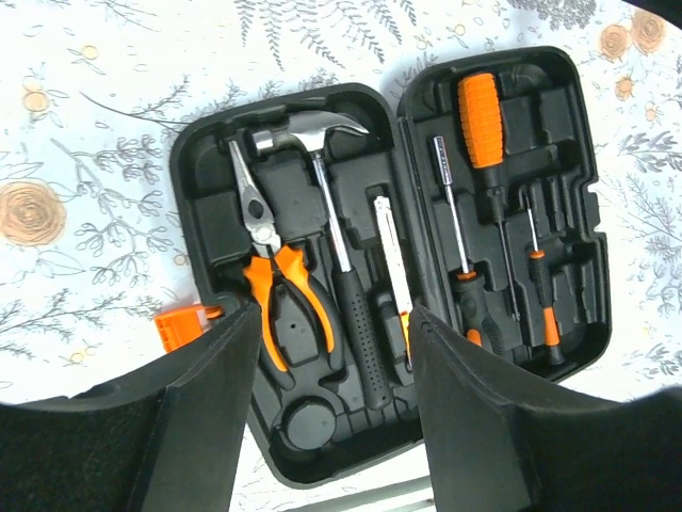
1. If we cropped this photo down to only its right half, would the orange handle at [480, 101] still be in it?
Yes.
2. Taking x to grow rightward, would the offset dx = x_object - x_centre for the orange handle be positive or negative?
Positive.
